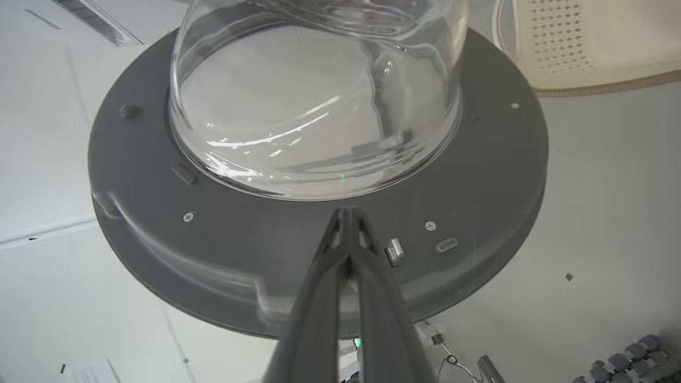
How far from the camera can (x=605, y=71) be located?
297 millimetres

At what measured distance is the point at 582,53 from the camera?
0.31 metres

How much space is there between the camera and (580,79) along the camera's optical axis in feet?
0.99

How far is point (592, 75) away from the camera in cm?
29.7

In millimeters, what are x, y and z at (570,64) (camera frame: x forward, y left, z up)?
(310, -286, 183)

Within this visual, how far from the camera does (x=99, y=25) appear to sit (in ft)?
1.14

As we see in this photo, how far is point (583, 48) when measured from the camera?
0.31 m

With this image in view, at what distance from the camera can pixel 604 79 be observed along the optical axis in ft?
0.97

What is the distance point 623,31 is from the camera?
0.984 ft

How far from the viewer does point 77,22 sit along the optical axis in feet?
1.07
